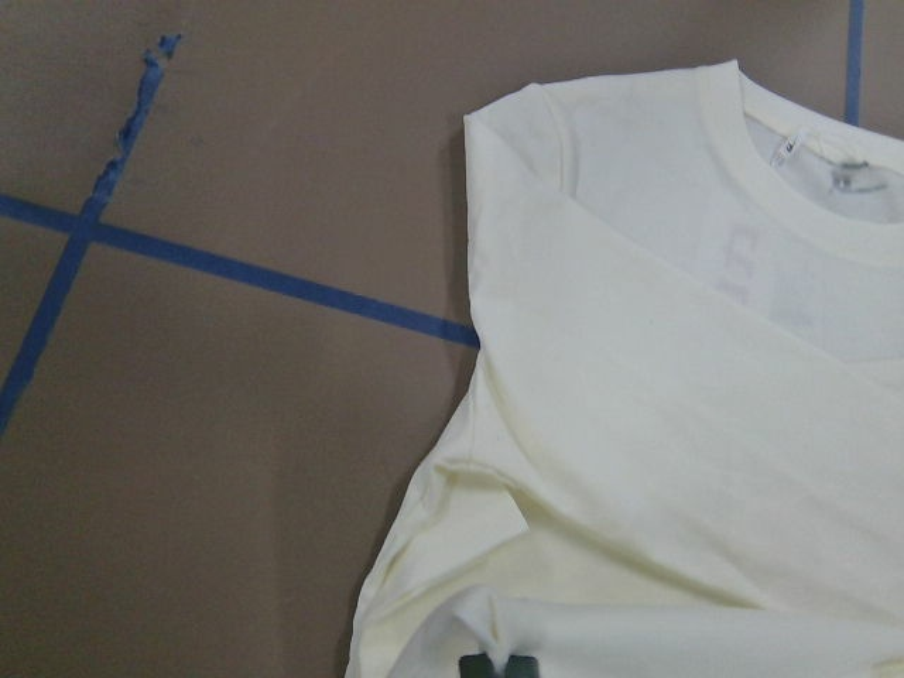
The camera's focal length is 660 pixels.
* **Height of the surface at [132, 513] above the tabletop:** 0 millimetres.
